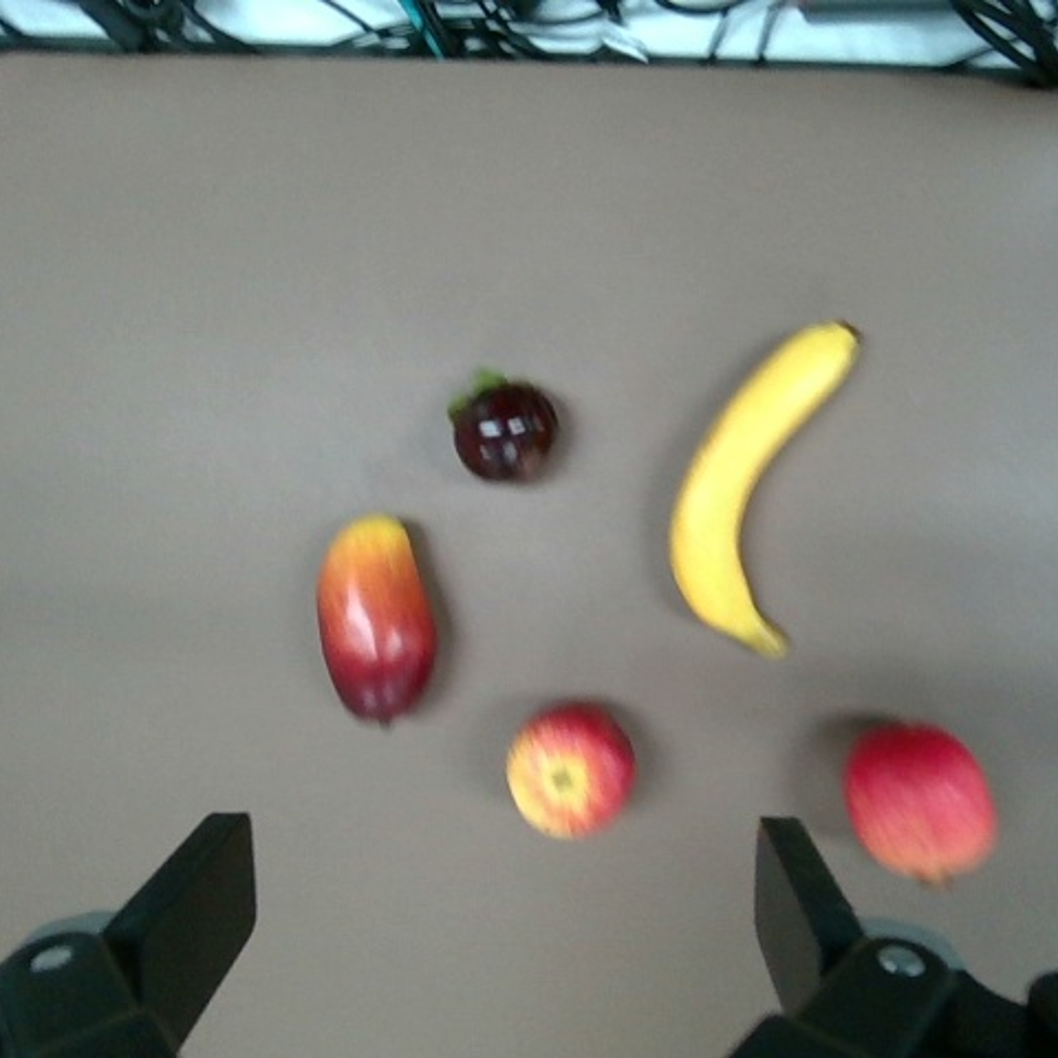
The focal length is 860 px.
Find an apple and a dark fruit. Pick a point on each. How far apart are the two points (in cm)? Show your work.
Apple: at (574, 759), depth ≈ 46.5 cm
Dark fruit: at (503, 419), depth ≈ 47.3 cm
Difference in the image plane ≈ 19.0 cm
Depth difference = 47.3 − 46.5 = 0.8 cm
Total distance = √(difference in the image plane² + depth difference²) = √(19.0² + 0.8²) = 19.0 cm
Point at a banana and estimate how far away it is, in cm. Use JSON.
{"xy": [812, 362], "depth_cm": 46.7}
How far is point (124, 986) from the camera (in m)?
0.099
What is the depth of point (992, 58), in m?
0.476
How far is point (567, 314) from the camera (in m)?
0.516
